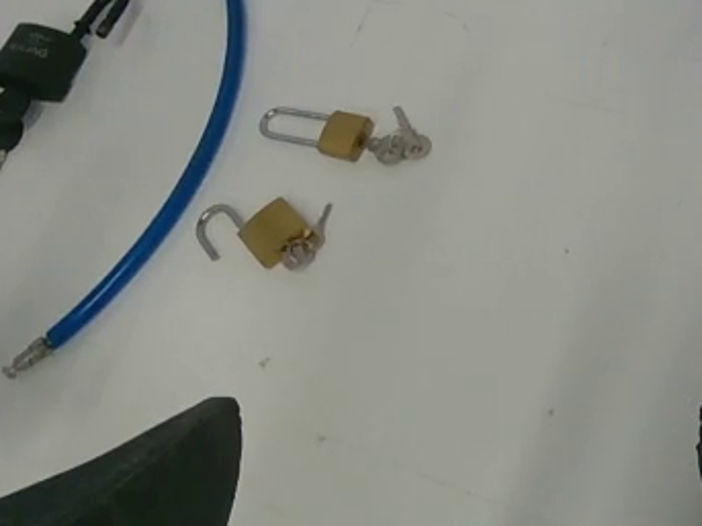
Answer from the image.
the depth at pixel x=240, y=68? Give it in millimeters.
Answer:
584 mm
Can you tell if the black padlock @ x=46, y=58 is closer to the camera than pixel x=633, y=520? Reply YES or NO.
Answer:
NO
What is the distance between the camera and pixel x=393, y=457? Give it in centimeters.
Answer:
43.2 cm
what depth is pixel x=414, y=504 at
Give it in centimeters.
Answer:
41.8 cm
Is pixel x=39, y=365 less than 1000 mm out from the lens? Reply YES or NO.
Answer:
YES
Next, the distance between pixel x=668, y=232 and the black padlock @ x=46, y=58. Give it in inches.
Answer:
17.8 in
